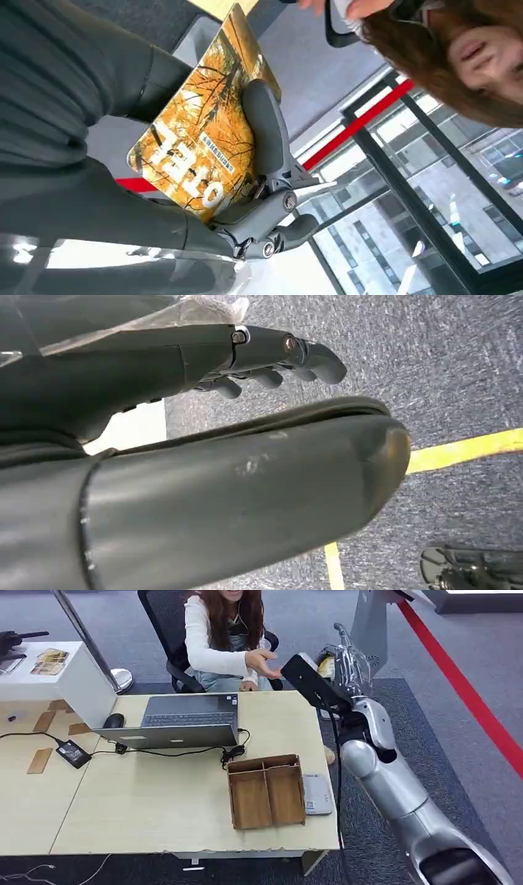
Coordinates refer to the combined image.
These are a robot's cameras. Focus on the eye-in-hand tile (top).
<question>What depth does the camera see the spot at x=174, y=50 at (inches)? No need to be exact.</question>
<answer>Around 62 in</answer>
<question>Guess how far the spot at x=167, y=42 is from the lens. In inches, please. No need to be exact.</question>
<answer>Around 61 in</answer>
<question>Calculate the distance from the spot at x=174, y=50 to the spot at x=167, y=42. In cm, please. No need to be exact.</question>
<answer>Around 6 cm</answer>
